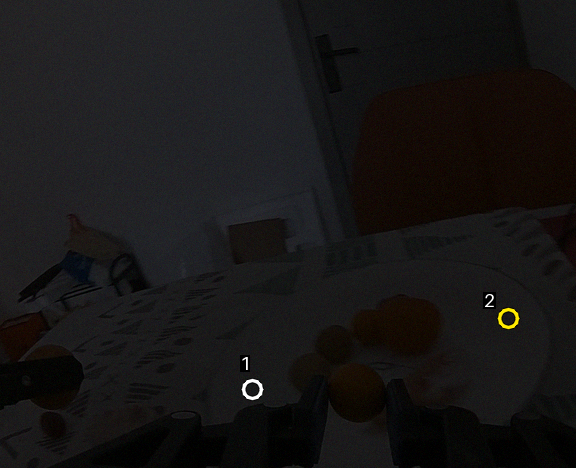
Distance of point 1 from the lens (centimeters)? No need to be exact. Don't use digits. Twenty-six centimetres.
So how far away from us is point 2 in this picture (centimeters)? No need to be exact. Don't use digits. Twenty-three centimetres.
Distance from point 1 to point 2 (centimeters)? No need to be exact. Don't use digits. Seventeen centimetres.
